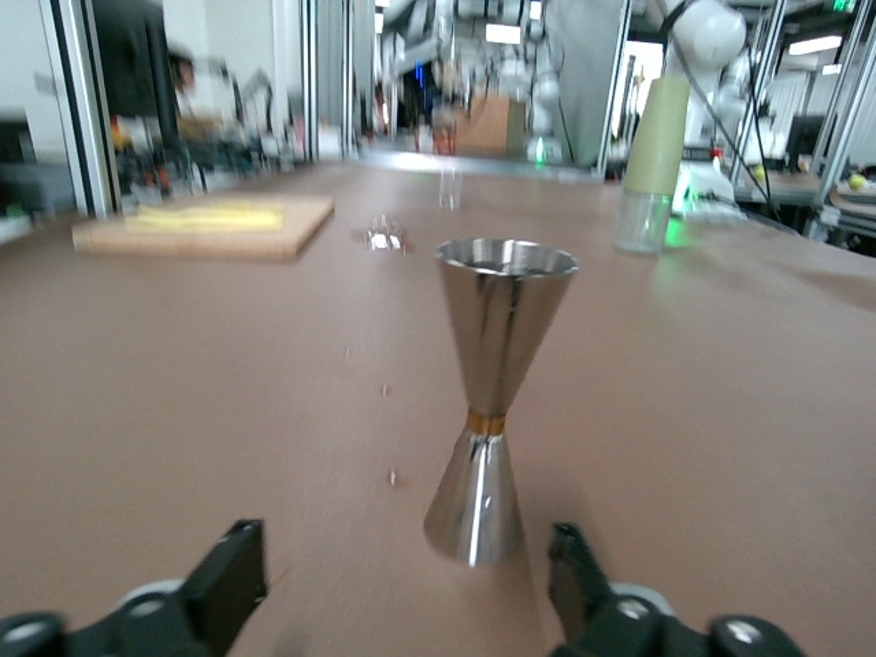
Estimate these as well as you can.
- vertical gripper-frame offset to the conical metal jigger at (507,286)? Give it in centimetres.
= up: 7.7
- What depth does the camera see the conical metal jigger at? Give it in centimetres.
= 15.7
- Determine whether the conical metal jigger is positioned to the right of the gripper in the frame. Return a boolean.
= true
